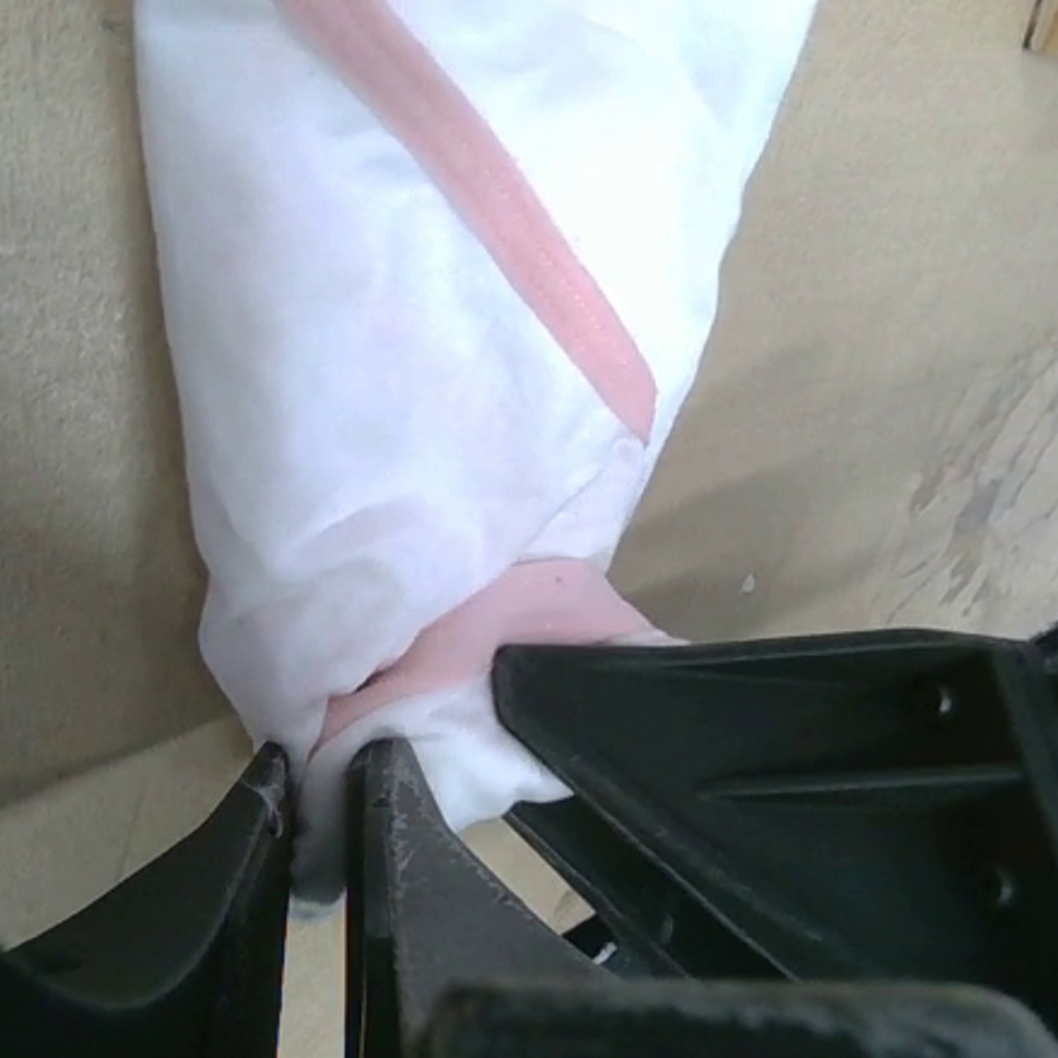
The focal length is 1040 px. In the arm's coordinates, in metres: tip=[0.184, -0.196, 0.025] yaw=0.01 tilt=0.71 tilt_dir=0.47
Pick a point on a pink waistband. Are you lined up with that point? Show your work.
Pink waistband: pixel (553, 601)
Going straight down, the gripper lands at: (346, 763)
Gap right in the image ≈ 0.043 m
Gap up in the image ≈ 0.010 m
Image right, in the arm's axes = (cos(yaw), sin(yaw)) = (cos(0.01), sin(0.01)) = (1.000, 0.010)
Image up, in the arm's axes = (-sin(yaw), cos(yaw)) = (-0.010, 1.000)
Move = gap right · image right + gap up · image up = 0.043 · (1.000, 0.010) + 0.010 · (-0.010, 1.000) = (0.043, 0.010) m
Goal = tip + move = (0.184, -0.196) + (0.043, 0.010) = (0.227, -0.186) m
Length of the move = √(0.043² + 0.010²) = 0.044 m
Lined up (within 0.02 m)? 0.044 ≥ 0.02, so no
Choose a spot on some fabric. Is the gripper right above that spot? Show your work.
Fabric: pixel (447, 174)
Going straight down, the gripper lands at: (346, 763)
Gap right in the image ≈ 0.025 m
Gap up in the image ≈ 0.075 m
Image right, in the arm's axes = (cos(yaw), sin(yaw)) = (cos(0.01), sin(0.01)) = (1.000, 0.010)
Image up, in the arm's axes = (-sin(yaw), cos(yaw)) = (-0.010, 1.000)
Move = gap right · image right + gap up · image up = 0.025 · (1.000, 0.010) + 0.075 · (-0.010, 1.000) = (0.024, 0.075) m
Goal = tip + move = (0.184, -0.196) + (0.024, 0.075) = (0.208, -0.121) m
Length of the move = √(0.024² + 0.075²) = 0.079 m
Lined up (within 0.02 m)? 0.079 ≥ 0.02, so no
